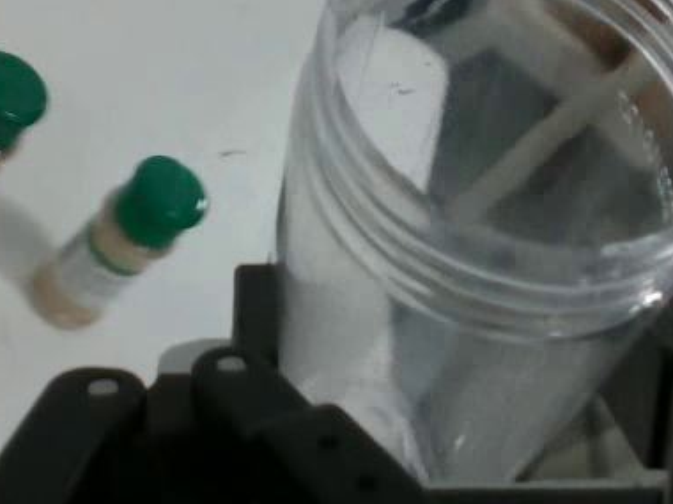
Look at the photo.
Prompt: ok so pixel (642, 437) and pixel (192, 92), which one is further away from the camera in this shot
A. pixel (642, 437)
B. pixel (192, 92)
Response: B

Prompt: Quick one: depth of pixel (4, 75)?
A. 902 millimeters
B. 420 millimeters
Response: B

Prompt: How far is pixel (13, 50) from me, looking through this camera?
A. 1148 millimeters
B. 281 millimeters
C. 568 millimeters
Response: C

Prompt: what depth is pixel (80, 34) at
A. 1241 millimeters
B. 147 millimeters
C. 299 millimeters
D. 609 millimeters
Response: D

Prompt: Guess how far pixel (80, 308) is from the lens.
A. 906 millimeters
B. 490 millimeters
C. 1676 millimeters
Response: B

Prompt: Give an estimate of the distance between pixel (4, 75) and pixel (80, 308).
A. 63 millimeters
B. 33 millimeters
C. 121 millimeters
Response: C

